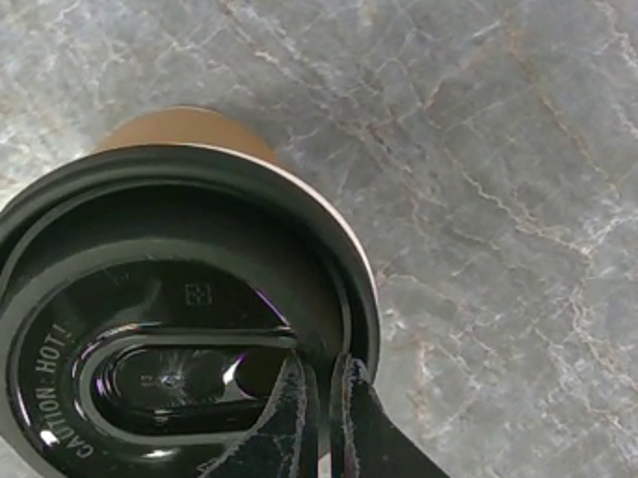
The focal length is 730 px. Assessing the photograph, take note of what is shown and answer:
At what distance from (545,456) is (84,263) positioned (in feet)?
0.820

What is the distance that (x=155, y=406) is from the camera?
0.152m

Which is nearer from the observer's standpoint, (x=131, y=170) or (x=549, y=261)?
(x=131, y=170)

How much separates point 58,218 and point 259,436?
0.218ft

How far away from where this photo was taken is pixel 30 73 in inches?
8.73

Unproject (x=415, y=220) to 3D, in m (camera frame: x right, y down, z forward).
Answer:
(0.035, -0.006, 0.260)

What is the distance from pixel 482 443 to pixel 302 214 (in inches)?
8.04

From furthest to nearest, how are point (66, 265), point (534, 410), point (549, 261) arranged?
point (534, 410) → point (549, 261) → point (66, 265)

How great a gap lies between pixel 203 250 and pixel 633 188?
195 mm

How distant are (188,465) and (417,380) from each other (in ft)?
0.484

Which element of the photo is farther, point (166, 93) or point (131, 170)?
point (166, 93)

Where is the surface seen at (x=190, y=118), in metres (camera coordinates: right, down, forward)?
(-0.038, -0.036, 0.219)

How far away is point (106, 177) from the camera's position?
13.8cm

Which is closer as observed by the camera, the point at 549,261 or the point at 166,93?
the point at 166,93

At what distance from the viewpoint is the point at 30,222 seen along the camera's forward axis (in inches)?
5.58

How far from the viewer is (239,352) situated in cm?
14.6

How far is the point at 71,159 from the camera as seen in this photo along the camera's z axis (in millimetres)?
234

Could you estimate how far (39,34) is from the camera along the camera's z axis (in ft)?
0.714

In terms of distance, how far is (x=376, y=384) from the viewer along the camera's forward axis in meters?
0.286

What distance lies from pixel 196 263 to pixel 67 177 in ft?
0.097

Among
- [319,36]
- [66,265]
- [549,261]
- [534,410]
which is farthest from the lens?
[534,410]

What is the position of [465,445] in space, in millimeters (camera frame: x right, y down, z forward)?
(63, 88, 306)

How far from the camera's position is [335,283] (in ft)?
0.480
